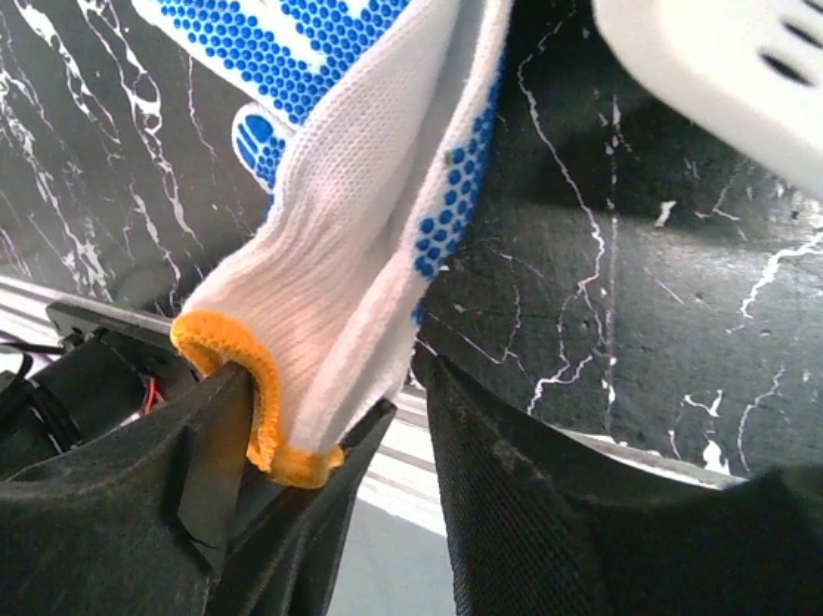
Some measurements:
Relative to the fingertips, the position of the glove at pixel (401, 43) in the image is higher.
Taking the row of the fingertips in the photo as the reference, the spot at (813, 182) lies above it.
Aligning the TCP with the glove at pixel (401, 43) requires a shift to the right.
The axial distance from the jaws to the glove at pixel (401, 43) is 3.6cm.
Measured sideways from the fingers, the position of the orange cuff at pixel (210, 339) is 2.9cm left.
